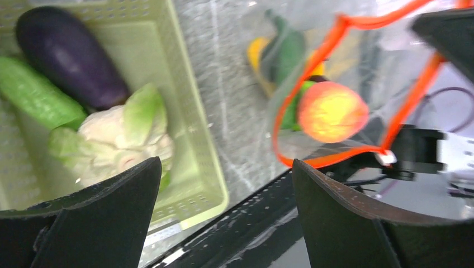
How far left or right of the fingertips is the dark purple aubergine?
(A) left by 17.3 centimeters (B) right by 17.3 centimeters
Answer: A
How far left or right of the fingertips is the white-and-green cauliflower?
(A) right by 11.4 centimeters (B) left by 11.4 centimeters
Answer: B
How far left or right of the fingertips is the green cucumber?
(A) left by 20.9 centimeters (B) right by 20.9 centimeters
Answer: A
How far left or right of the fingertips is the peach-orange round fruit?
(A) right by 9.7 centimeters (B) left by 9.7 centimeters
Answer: A
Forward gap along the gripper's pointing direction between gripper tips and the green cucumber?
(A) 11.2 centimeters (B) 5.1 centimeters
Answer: A
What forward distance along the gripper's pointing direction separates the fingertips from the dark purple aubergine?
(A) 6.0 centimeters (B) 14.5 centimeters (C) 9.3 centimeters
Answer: B
